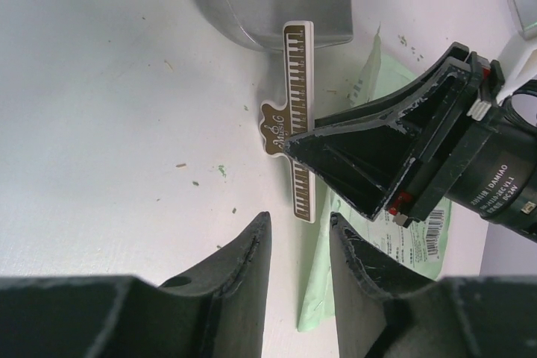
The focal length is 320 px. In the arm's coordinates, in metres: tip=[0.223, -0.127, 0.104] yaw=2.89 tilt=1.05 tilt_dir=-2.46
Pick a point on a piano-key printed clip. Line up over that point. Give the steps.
Piano-key printed clip: at (287, 119)
Spot straight below the gripper: (196, 195)
Gap right in the picture ≈ 0.057 m
Gap up in the picture ≈ 0.052 m
Picture right, in the arm's axes = (cos(yaw), sin(yaw)) = (cos(2.89), sin(2.89)) = (-0.969, 0.249)
Picture up, in the arm's axes = (-sin(yaw), cos(yaw)) = (-0.249, -0.969)
Move = gap right × picture right + gap up × picture up = 0.057 × (-0.969, 0.249) + 0.052 × (-0.249, -0.969) = (-0.068, -0.036) m
New position = tip + move = (0.223, -0.127) + (-0.068, -0.036) = (0.155, -0.163) m
Length of the move = √((-0.068)² + (-0.036)²) = 0.077 m
Lined up to begin with (within 0.02 m)? 0.077 ≥ 0.02, so no
